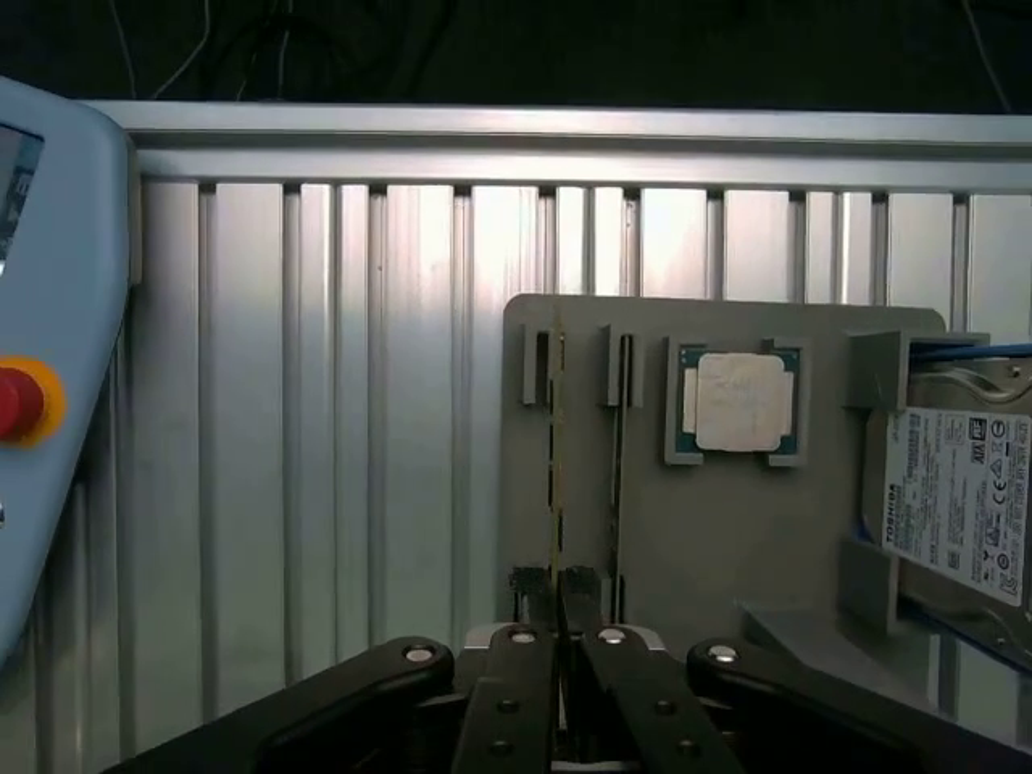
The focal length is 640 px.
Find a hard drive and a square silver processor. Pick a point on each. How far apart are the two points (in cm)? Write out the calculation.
Hard drive: pixel (955, 503), depth ≈ 23.0 cm
Square silver processor: pixel (739, 403), depth ≈ 28.1 cm
Difference across the image ≈ 7.2 cm
Depth difference = 28.1 - 23.0 = 5.1 cm
Distance = sqrt(difference across the image^2 + depth difference^2) = sqrt(7.2^2 + 5.1^2) = 8.8 cm
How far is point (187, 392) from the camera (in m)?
0.30
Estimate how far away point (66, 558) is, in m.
0.30
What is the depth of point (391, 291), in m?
0.30
